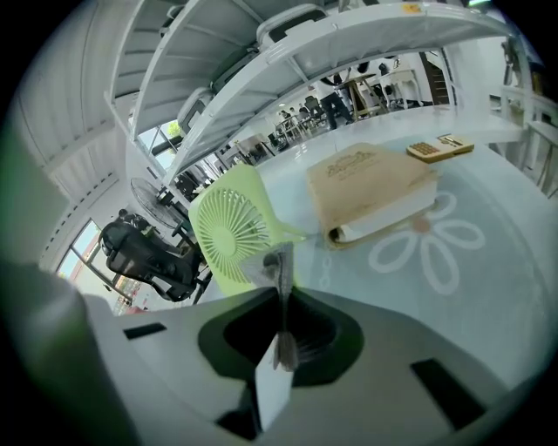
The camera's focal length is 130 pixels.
What's the z-distance of the spot at <310, 120> from the camera? (in m) Reply in plain English.
Answer:
Depth: 3.744 metres.
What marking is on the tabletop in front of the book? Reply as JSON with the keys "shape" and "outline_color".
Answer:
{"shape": "flower", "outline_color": "white"}
In this picture, how far from the camera is the point @ <279, 266>? (in m) Reply in plain English.
Answer:
0.101 metres or so.
Range to the spot at <169, 266>? (in m) Reply in plain English.
Answer:
Depth: 0.797 metres.
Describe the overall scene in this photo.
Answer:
A wide-angle gripper view shows a pale table holding a light green fan, a thick book with a tan cover and a small yellowish calculator-like object. A white shelf arches over the table. Behind it is a bright indoor workspace with a black office chair, a standing fan, and more desks and chairs in the distance.
Depth to the green fan @ <231, 231>, please. (in m) Reply in plain English.
Answer:
Its depth is about 0.136 metres.
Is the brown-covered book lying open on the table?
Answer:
No, the book is closed.
